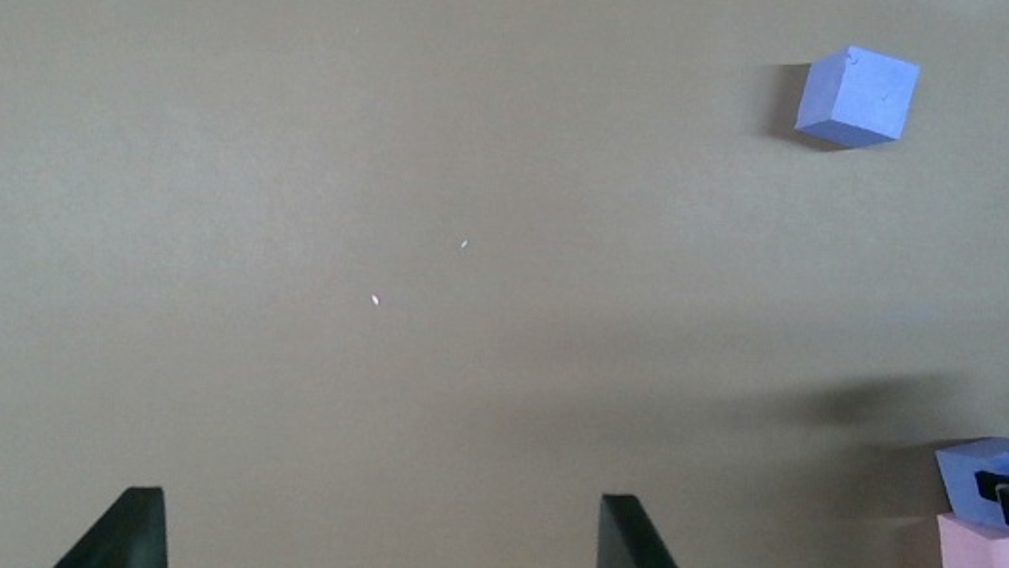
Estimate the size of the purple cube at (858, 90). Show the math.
Actual size ≈ 7.9 cm
Edge pixels: (843, 145), (869, 52)
Size in the image = √((869 - 843)² + (145 - 52)²) = 97 px
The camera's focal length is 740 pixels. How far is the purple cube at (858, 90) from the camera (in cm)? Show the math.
Distance = focal length × actual size / size in the image = 740 × 7.9 / 97 = 60.3 cm
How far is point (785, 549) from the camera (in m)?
0.644
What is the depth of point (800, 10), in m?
0.645
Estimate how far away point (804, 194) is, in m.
0.645
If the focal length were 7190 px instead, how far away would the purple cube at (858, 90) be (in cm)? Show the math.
Distance = focal length × actual size / size in the image = 7190 × 7.9 / 97 = 585.6 cm
